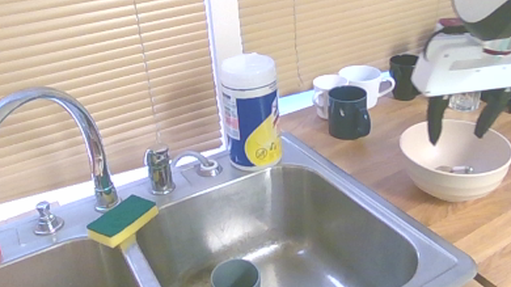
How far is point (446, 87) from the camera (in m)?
0.707
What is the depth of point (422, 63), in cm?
69.9
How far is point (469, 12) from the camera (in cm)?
54.8
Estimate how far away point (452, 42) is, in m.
0.675
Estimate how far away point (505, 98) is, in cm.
76.6
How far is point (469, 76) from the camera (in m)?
0.709
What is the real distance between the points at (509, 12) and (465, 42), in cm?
16.9
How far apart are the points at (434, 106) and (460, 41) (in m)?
0.113
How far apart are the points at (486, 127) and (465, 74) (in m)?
0.134
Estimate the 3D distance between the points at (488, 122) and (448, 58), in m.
0.171
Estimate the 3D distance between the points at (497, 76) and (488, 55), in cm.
4.3
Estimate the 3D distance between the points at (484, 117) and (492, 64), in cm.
11.7
